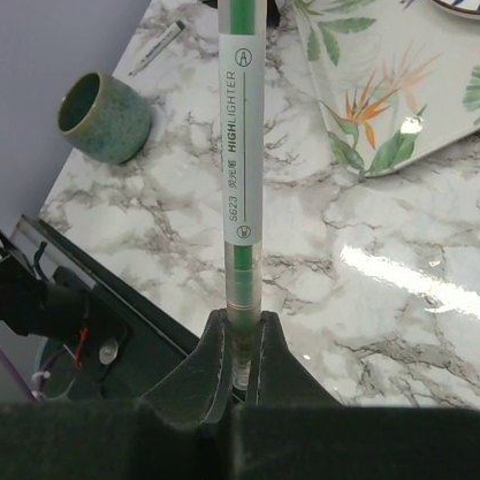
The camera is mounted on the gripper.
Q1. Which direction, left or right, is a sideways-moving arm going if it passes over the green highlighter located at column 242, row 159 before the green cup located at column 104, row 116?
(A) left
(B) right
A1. (A) left

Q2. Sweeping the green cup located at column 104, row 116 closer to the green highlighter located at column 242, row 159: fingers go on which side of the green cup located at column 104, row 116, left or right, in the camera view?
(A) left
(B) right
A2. (A) left

